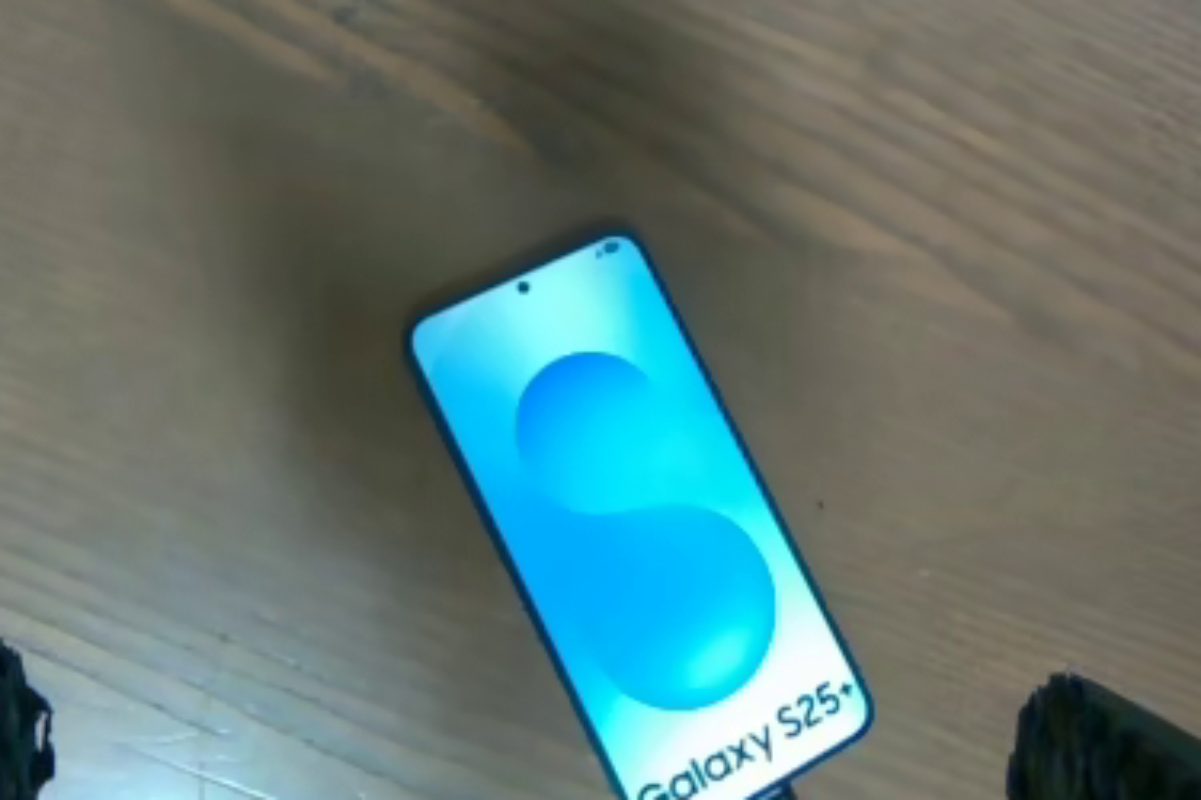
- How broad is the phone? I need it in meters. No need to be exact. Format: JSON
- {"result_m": 0.07}
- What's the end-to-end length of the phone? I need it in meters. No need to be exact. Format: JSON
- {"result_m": 0.16}
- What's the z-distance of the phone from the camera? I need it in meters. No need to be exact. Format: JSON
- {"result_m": 0.28}
